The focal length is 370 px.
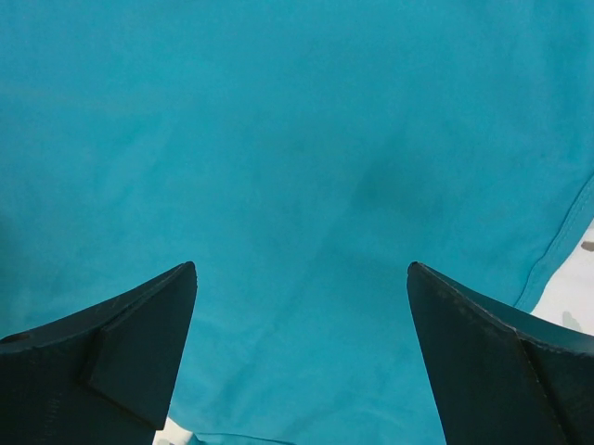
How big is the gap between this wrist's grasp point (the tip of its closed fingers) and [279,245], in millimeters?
117

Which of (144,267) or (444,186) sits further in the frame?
(144,267)

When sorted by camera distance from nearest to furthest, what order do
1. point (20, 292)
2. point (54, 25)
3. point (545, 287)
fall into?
point (545, 287)
point (54, 25)
point (20, 292)

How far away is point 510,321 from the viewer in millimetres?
85

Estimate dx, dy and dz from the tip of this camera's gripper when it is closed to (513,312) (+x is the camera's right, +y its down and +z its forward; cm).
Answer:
(5.5, 0.4, -5.7)

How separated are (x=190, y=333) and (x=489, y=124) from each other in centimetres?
26.6

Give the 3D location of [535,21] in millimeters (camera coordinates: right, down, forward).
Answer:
(129, -115, 201)

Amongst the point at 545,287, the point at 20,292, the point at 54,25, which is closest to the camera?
the point at 545,287

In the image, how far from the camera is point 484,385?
87mm

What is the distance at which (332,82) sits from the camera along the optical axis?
0.232m

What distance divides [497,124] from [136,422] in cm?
23.0

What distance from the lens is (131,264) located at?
298 mm

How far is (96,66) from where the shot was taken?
10.41 inches

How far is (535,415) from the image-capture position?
68mm

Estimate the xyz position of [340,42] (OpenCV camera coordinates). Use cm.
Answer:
(2.2, -11.6, 22.6)

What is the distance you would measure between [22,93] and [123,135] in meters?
0.094

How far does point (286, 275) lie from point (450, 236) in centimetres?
11.7

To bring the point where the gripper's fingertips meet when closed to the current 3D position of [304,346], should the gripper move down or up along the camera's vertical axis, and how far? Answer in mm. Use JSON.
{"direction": "down", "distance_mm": 73}

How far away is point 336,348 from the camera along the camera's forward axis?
27.4 centimetres

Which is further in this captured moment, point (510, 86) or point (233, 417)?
point (233, 417)

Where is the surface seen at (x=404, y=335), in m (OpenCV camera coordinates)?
(0.071, 0.076, 0.260)

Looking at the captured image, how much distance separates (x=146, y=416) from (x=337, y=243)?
0.173 metres

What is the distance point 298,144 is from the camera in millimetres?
246

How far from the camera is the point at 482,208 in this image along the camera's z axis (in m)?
0.229

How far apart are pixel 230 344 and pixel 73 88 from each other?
0.231m

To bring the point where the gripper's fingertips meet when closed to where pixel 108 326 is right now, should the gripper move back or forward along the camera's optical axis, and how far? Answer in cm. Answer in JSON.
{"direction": "back", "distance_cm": 6.6}
